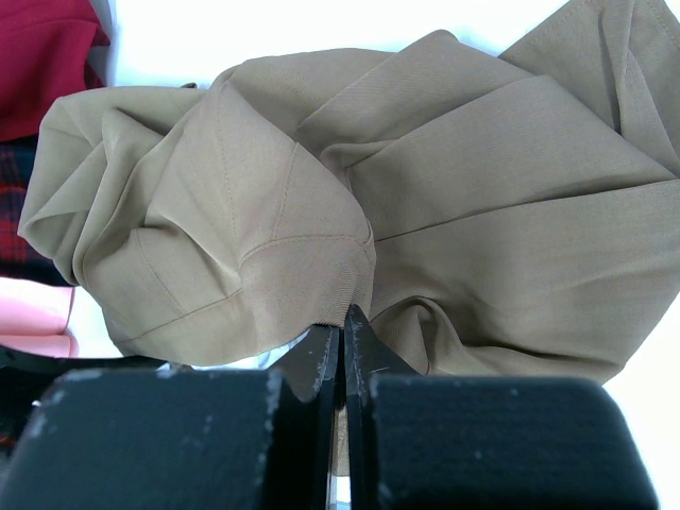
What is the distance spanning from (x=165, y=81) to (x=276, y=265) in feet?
0.897

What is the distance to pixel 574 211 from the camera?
211 millimetres

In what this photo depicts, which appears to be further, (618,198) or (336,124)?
(336,124)

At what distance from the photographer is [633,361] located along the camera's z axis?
9.03 inches

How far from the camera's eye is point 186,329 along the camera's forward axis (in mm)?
296

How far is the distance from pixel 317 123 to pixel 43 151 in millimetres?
213

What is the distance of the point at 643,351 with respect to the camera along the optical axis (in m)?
0.227

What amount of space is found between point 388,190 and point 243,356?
150 millimetres

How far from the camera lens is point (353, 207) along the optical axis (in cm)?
17.8

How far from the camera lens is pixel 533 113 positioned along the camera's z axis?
213 mm

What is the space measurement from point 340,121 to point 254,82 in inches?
2.16

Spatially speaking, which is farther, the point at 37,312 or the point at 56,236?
the point at 37,312

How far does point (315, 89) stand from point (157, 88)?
0.400 ft

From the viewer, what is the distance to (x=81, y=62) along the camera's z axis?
0.341m

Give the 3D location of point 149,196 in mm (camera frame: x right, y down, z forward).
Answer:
(-128, -55, 287)

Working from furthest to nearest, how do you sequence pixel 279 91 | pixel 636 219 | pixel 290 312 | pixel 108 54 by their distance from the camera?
pixel 108 54 > pixel 279 91 > pixel 636 219 > pixel 290 312

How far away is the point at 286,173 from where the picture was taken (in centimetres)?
18.7

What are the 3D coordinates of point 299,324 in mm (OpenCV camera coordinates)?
(-13, 18, 151)

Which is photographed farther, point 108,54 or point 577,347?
point 108,54

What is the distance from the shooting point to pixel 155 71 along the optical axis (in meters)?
0.356

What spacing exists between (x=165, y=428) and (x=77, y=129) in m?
0.346

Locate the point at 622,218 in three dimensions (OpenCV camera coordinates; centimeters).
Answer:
(14.6, -2.9, 20.4)

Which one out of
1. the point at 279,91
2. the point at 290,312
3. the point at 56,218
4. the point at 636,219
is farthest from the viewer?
the point at 56,218
